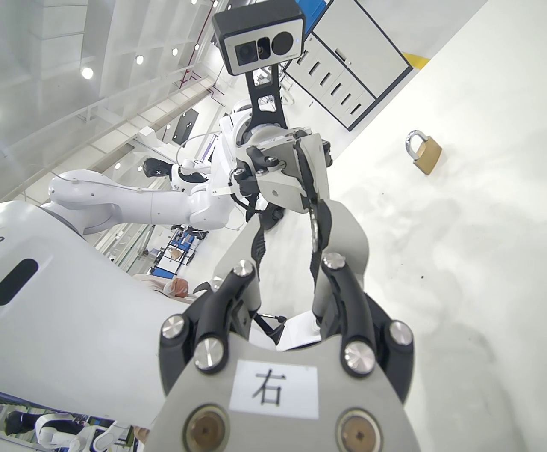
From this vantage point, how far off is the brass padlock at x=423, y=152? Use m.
0.285 m

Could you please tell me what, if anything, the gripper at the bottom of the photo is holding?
The gripper doesn't appear to be holding anything.

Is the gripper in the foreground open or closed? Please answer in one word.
Open

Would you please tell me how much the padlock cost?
I can't tell the padlock's price from this photo.

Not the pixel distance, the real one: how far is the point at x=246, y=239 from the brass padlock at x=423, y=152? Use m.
0.301 m

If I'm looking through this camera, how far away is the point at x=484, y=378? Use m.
0.153 m

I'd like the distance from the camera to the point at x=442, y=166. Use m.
0.283 m

